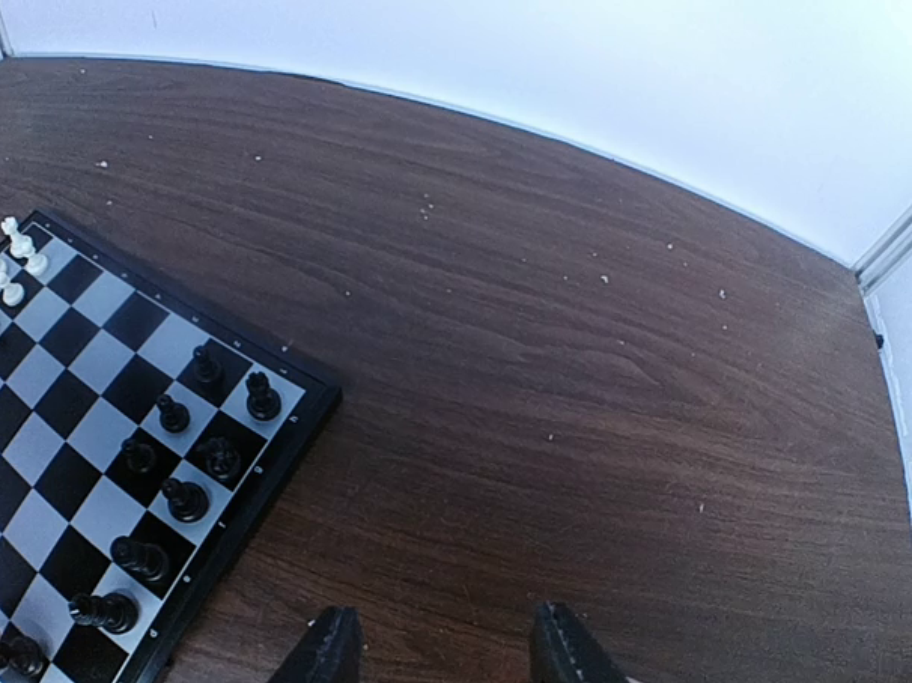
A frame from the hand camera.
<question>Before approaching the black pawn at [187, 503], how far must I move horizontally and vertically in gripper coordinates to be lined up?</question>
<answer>4.5 in left; 2.2 in down</answer>
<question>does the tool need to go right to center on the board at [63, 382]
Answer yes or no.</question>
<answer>No</answer>
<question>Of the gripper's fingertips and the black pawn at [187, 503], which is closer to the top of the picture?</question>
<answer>The black pawn at [187, 503]</answer>
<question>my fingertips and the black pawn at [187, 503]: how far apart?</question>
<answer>Roughly 6.4 in</answer>
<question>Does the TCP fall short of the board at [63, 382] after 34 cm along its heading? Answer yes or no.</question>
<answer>No</answer>
